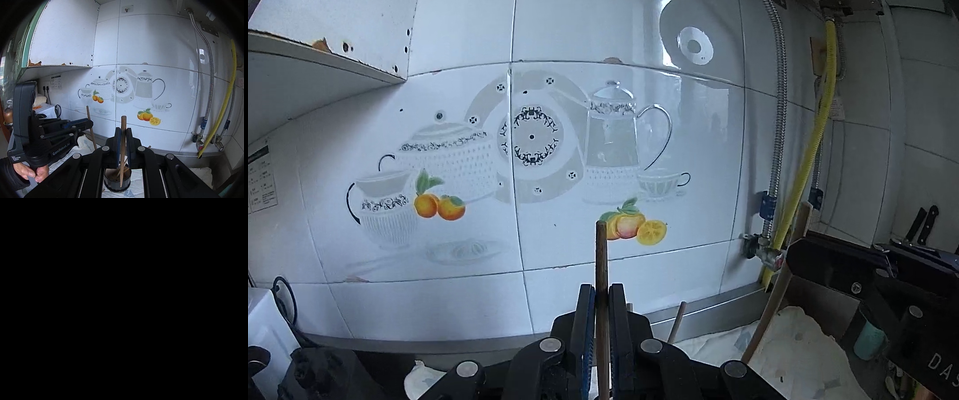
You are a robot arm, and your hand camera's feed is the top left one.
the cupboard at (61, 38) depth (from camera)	19.9cm
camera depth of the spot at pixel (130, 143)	8.8cm
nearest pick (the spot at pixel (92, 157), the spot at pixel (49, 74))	the spot at pixel (92, 157)
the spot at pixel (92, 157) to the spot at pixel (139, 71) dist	32.5cm
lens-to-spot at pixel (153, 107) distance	34.4cm
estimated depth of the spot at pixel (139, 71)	32.9cm
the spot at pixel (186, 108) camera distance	29.4cm
